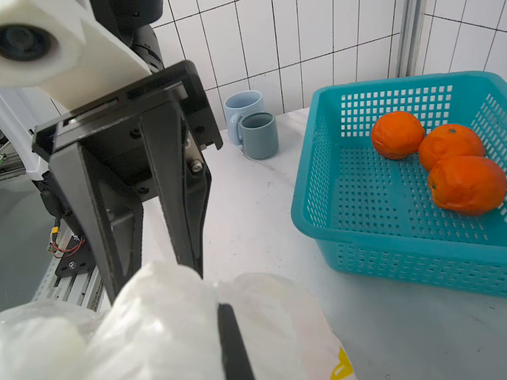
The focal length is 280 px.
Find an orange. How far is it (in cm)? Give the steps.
Pixel: (467, 181)
Edge pixels: (467, 156), (467, 214)
Size in pixels = 214 - 156 = 58 px
Physical size ≈ 6.9 cm
Depth = focal length * physical size / size in pixels = 280 * 6.9 / 58 = 33.3 cm
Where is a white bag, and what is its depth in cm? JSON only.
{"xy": [46, 356], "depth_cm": 5.7}
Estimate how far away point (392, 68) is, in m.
0.719
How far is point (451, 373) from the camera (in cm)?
25.5
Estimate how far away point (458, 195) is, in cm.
34.0
